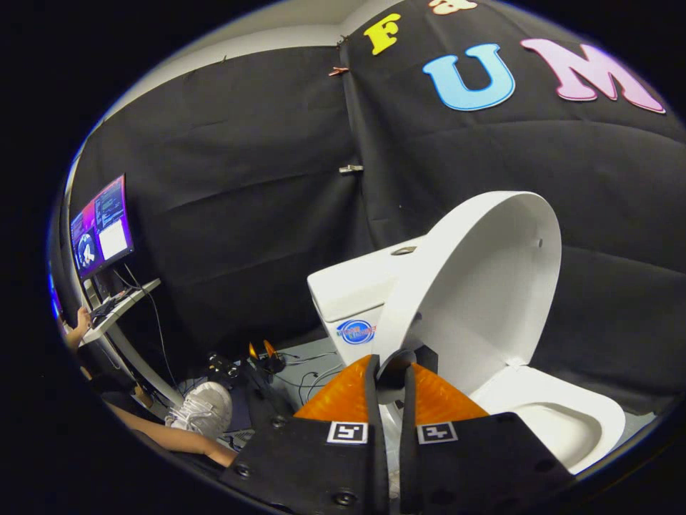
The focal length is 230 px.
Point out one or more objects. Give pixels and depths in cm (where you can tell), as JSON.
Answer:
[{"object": "grey floor", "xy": [302, 357], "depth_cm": 116.6}, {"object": "monitor", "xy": [101, 227]}, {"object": "tank", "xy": [352, 285], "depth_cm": 30.8}, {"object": "toilet seat", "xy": [560, 415]}, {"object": "toilet lid", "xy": [484, 285]}]

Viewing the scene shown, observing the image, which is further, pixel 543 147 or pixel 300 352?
pixel 300 352

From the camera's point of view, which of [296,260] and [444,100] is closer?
[444,100]

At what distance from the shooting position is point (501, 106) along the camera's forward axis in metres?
0.411

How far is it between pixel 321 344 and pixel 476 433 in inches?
50.87

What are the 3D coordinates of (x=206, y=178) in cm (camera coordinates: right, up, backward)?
(-66.5, 42.0, -91.1)

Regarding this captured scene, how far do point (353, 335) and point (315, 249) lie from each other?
0.867 meters

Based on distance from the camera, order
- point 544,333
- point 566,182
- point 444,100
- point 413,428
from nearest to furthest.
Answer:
point 413,428
point 566,182
point 544,333
point 444,100

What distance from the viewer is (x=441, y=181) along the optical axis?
78.2cm

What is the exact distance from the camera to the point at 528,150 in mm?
409

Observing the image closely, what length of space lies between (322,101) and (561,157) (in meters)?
1.144

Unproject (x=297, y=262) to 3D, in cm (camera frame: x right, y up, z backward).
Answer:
(-22.1, -2.8, -112.1)

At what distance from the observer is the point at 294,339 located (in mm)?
1206

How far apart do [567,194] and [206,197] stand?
1.327 metres

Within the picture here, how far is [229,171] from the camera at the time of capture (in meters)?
0.940

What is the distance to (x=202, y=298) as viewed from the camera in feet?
3.339

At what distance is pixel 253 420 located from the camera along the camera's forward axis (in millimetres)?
454

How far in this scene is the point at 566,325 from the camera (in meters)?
0.414
